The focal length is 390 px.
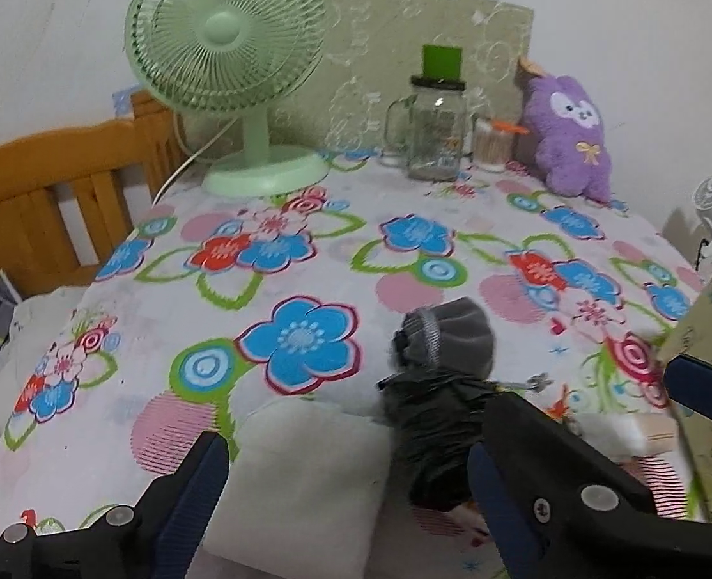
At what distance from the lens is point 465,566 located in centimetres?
14.4

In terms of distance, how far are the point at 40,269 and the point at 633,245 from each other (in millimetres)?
1064

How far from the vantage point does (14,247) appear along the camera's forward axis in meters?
0.614

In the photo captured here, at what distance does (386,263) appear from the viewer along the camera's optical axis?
13.62 inches

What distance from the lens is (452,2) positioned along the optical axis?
0.484m

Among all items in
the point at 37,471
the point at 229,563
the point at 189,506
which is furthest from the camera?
the point at 37,471

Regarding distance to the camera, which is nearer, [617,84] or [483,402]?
[483,402]

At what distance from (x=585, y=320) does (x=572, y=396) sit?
9.1 cm

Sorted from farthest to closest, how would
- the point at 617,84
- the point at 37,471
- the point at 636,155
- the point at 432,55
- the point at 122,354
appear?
the point at 636,155
the point at 617,84
the point at 432,55
the point at 122,354
the point at 37,471

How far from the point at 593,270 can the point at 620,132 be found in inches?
18.46

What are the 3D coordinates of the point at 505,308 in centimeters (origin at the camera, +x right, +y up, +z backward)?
(11.9, -1.3, -29.9)

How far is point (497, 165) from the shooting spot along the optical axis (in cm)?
57.4

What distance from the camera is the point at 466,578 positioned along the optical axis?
140mm

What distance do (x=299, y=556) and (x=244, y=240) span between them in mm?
307

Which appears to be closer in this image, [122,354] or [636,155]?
[122,354]

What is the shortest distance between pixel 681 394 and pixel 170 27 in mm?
481

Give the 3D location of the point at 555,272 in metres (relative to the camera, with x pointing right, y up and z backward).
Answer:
(0.191, 0.021, -0.346)

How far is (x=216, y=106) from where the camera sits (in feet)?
1.249

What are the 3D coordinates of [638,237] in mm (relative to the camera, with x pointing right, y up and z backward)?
(383, 82, -434)

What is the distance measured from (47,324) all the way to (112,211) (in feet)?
0.898

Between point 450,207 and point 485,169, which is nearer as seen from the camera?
point 450,207

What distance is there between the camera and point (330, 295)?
307mm

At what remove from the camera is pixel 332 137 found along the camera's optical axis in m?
0.616
